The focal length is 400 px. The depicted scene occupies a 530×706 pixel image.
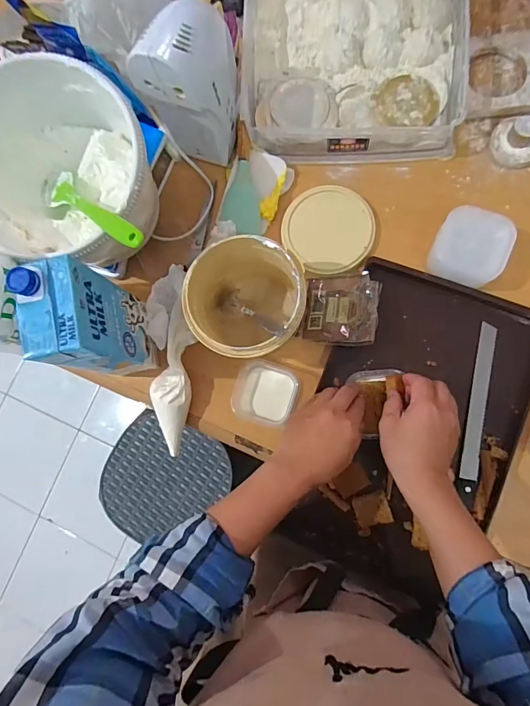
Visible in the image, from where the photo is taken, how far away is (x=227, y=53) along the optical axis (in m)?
0.458

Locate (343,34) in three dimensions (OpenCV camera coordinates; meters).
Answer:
(0.105, -0.426, 0.532)

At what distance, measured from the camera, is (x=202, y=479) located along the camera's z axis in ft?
2.665

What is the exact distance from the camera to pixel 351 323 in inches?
19.96

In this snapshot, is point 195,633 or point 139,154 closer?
point 195,633

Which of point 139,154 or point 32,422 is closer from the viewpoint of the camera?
point 139,154

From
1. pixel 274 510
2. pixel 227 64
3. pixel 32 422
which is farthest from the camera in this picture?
pixel 32 422

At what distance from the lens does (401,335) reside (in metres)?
0.517

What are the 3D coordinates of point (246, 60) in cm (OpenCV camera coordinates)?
(-2.6, -41.4, 56.3)

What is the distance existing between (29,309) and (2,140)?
245 mm

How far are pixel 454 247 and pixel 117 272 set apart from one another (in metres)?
0.450

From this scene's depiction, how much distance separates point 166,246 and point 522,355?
19.27 inches

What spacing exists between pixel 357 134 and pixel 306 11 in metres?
0.230

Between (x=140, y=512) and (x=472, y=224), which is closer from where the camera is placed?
(x=472, y=224)

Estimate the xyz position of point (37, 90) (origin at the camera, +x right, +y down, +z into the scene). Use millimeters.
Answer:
(-261, -301, 455)

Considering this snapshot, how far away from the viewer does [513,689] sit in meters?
0.280

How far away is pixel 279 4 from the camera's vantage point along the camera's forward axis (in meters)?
0.597

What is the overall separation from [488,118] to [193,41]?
0.398 meters

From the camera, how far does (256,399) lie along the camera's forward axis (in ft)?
1.718

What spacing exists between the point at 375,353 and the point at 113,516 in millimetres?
646

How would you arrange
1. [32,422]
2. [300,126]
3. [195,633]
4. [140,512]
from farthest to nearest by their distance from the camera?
[32,422], [140,512], [300,126], [195,633]

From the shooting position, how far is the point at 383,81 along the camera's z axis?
0.532 metres

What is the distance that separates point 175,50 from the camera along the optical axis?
1.313ft
